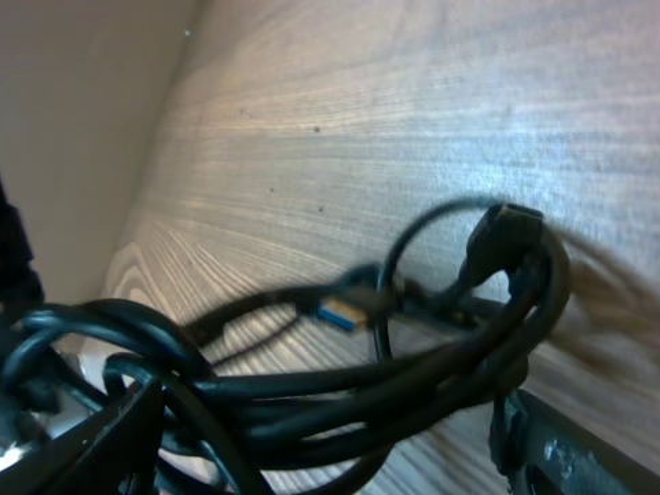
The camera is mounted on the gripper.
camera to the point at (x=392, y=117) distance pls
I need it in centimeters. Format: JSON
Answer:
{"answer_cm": 26}
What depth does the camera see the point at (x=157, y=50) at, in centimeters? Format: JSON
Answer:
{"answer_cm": 77}
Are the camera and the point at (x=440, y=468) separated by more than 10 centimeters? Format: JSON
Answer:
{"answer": true}
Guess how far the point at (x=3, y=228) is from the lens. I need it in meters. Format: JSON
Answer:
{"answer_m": 0.19}
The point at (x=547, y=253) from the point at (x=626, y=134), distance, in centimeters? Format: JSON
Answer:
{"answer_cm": 5}
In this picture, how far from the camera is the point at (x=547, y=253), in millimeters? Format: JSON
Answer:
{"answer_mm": 142}
